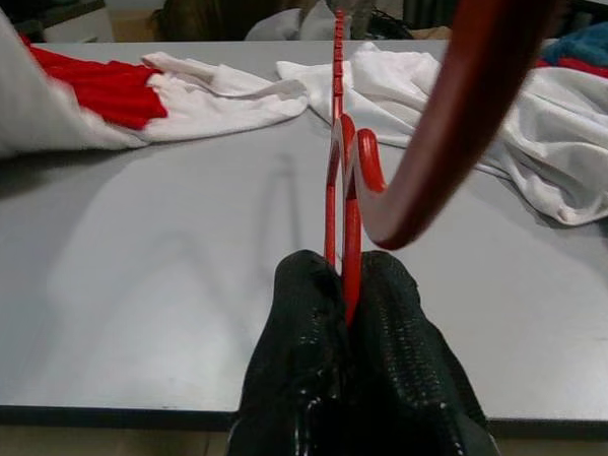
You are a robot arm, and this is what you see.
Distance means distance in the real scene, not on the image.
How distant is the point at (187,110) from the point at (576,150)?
~34.0 cm
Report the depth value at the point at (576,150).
I'd say 27.2 cm.
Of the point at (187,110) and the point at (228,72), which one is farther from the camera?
The point at (228,72), it's more distant.
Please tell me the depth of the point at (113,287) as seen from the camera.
Somewhere near 23.0 cm.
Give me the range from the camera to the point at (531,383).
Roughly 18.0 cm.
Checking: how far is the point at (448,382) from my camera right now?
5.9 cm, roughly.
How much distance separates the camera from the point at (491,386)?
It's roughly 17.8 cm from the lens.
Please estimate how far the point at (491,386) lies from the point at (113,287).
20.0 cm
